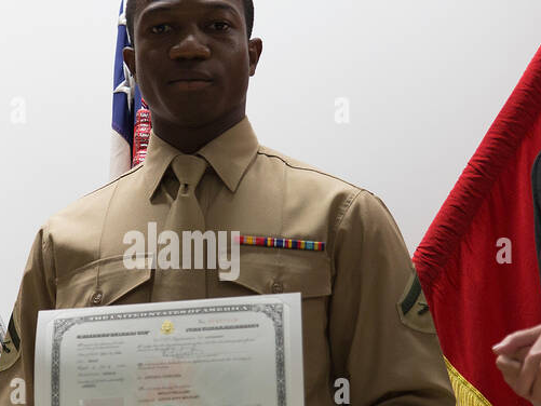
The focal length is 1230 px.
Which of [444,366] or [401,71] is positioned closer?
[444,366]

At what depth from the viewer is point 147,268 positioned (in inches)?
81.1

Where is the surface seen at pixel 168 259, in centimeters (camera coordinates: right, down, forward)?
(-17, 10, 207)

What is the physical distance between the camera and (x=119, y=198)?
2195mm

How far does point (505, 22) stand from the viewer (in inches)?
139

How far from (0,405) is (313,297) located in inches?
22.2

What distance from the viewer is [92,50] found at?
3.58m

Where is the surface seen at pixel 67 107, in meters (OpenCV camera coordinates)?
(-0.58, -0.27, 3.52)

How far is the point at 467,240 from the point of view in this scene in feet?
10.1

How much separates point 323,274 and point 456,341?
3.51 feet

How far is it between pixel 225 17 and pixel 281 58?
1.37 meters

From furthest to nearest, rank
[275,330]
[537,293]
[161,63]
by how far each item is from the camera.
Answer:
[537,293] > [161,63] > [275,330]

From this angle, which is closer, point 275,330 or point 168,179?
point 275,330

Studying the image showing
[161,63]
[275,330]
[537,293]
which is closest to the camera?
[275,330]

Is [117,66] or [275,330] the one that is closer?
[275,330]

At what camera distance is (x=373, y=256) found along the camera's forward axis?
2.06m

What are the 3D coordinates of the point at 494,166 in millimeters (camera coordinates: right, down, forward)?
(551, -87, 3098)

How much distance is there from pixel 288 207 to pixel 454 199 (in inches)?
41.5

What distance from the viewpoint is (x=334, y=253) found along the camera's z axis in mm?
2080

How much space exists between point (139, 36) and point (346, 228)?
501mm

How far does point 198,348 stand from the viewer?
71.7 inches

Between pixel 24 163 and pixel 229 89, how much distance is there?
146 centimetres

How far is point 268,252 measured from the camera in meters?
2.06
